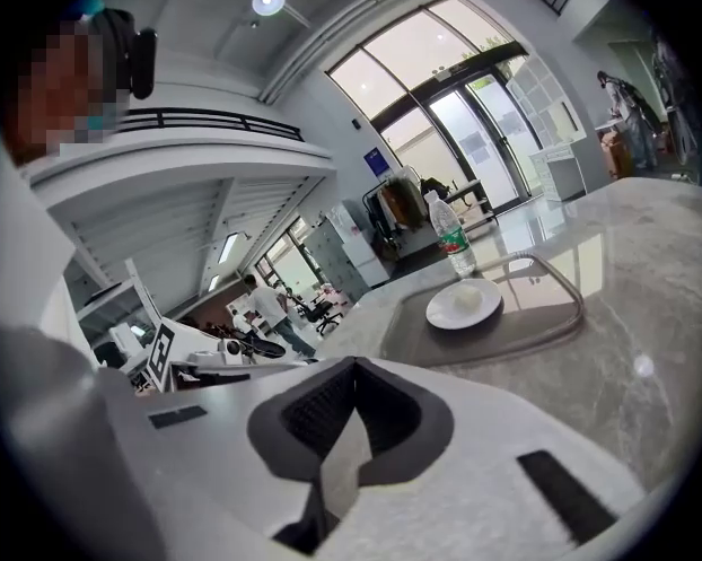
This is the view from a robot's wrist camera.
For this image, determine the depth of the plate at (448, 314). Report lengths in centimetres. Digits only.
31.2
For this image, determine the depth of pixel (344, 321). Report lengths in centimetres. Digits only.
62.2
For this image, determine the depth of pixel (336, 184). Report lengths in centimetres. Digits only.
316.5
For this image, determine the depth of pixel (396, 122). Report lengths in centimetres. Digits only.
241.5
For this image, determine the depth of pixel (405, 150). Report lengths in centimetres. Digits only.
261.4
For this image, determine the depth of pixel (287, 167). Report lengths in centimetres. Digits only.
214.1
